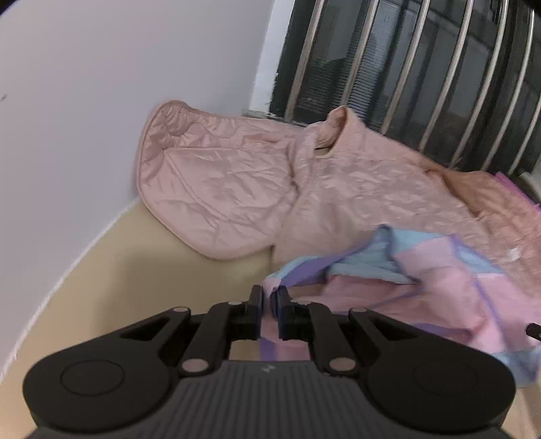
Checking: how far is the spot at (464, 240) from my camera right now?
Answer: 37.6 cm
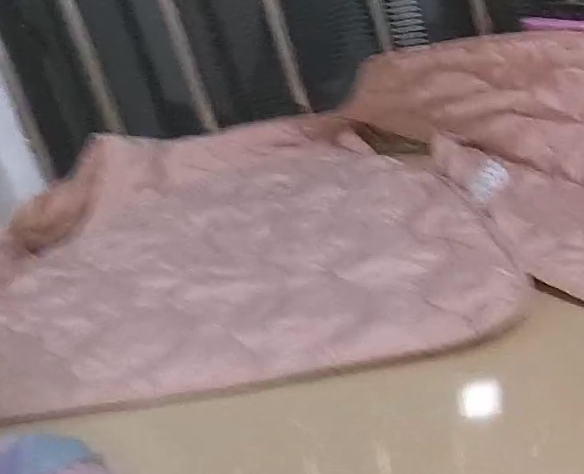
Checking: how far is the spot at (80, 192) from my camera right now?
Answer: 77.9 cm
